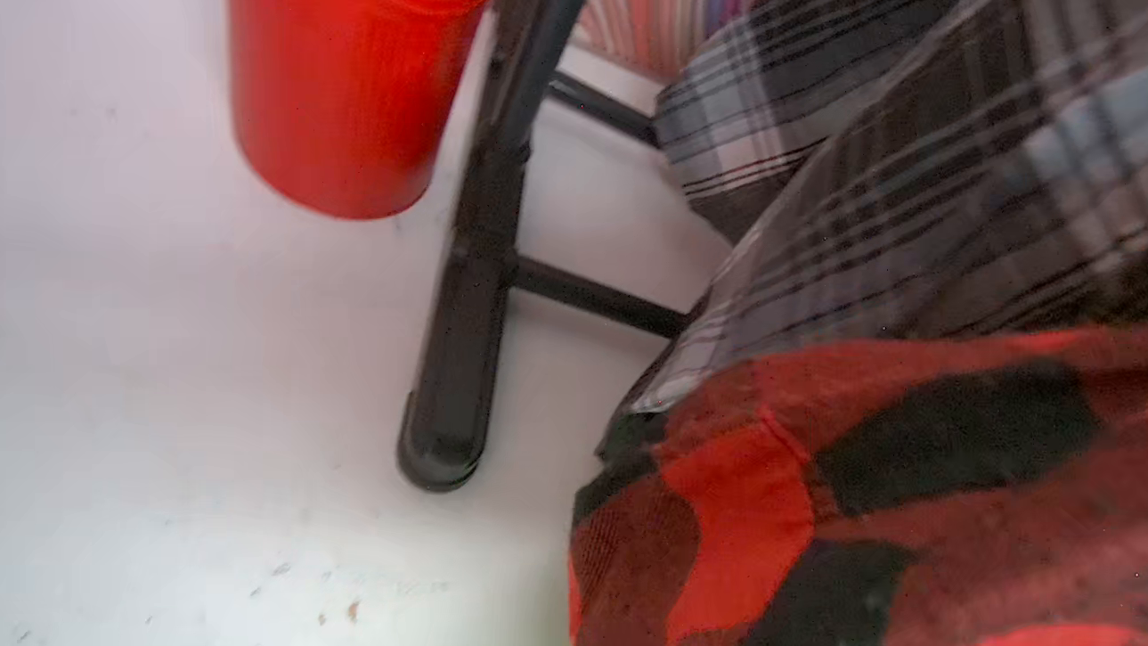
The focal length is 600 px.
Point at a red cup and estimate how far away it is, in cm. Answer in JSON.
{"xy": [357, 10], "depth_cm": 23.5}
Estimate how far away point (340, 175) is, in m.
0.307
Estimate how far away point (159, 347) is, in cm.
26.8
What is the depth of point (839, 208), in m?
0.213
